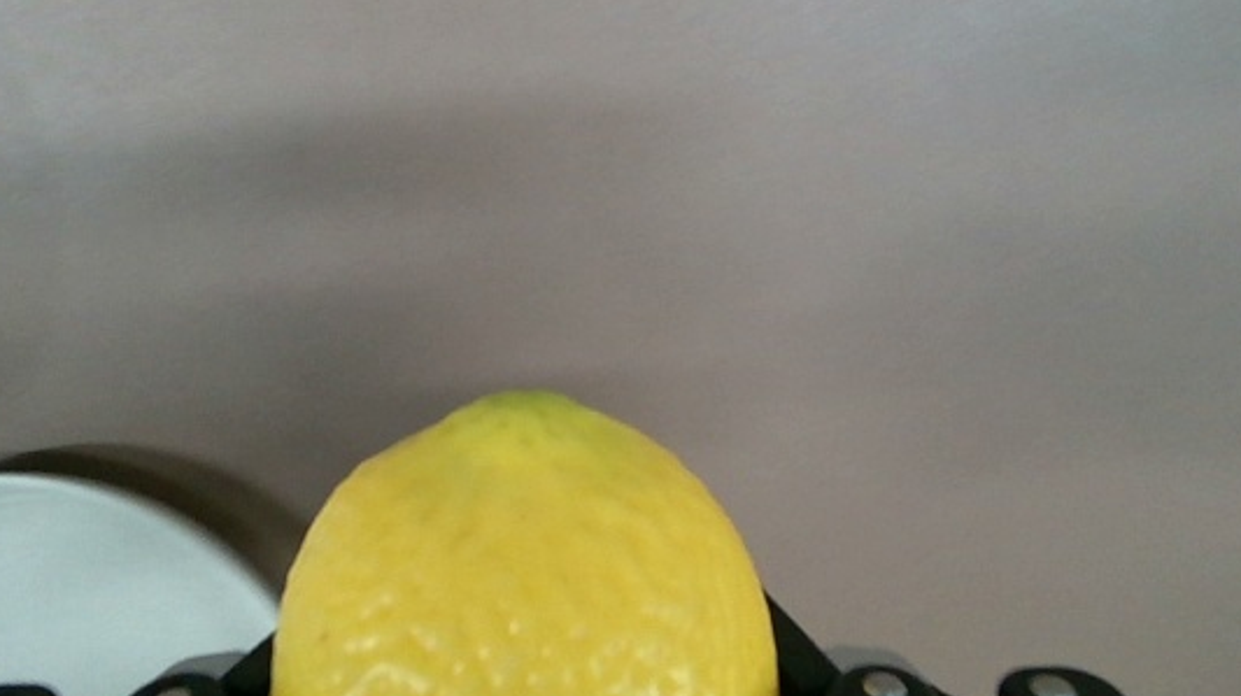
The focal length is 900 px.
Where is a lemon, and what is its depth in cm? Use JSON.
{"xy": [527, 608], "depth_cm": 10.1}
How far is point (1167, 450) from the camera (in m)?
0.301
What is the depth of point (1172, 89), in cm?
27.3
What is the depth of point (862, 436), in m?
0.303
